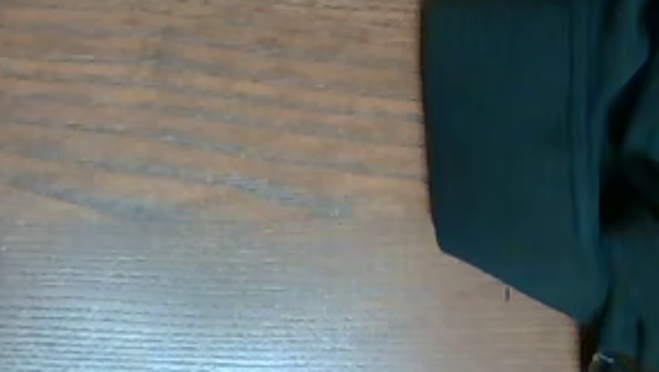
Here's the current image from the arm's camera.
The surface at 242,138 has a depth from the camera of 33.4 cm.
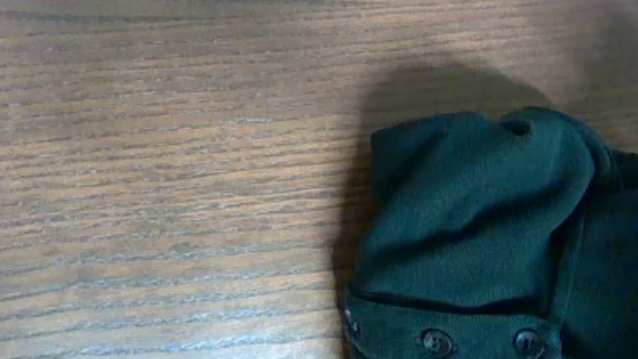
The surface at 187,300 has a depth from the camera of 25.4 cm.
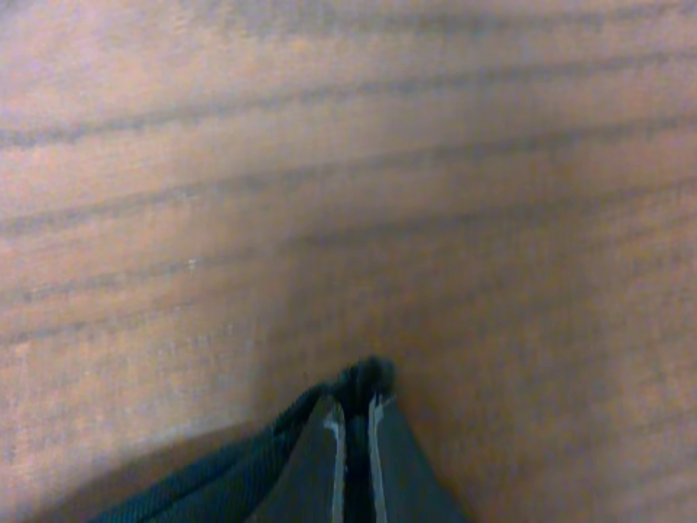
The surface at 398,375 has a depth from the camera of 10.1 cm.
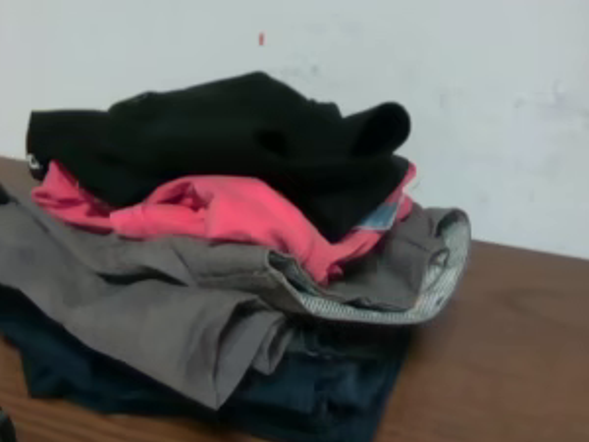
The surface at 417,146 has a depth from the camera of 61.0 cm.
